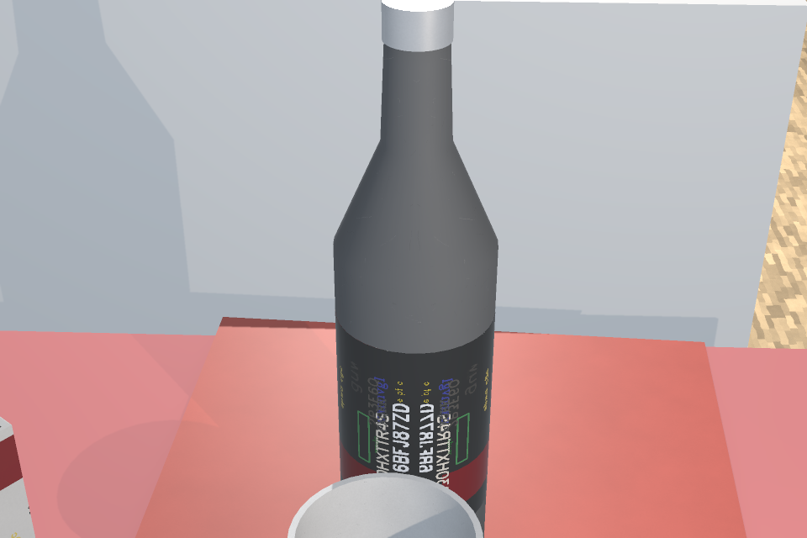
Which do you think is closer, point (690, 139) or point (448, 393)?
point (448, 393)

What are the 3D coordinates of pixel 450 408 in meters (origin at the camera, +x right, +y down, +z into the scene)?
(0.022, 0.065, 0.563)

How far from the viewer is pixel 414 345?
54.0 centimetres

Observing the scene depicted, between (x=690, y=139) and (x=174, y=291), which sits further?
(x=174, y=291)

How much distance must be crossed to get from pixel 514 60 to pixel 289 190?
0.726 feet

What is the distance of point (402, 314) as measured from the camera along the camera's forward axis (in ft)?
1.75

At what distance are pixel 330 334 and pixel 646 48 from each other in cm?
35.3

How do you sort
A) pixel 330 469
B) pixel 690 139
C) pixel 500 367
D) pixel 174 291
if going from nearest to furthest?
pixel 330 469, pixel 500 367, pixel 690 139, pixel 174 291

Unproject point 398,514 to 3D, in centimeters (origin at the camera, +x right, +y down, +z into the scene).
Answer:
(-0.2, 11.1, 54.3)

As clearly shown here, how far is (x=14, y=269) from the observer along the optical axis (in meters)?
1.08

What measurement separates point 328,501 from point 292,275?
1.840 feet

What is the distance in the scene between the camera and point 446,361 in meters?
0.55

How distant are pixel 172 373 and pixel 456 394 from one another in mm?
284

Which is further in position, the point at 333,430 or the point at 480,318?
the point at 333,430

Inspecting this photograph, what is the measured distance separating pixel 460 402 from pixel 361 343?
5.5 centimetres

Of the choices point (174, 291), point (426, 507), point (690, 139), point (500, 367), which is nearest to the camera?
point (426, 507)

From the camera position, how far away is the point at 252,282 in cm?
108.3

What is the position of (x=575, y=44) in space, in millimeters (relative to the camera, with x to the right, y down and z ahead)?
(136, -177, 956)

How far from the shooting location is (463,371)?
1.824 ft

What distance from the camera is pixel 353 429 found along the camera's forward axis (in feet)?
1.91

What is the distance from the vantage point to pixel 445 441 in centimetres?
57.2

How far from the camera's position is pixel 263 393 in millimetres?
764

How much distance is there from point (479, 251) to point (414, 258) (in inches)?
1.25
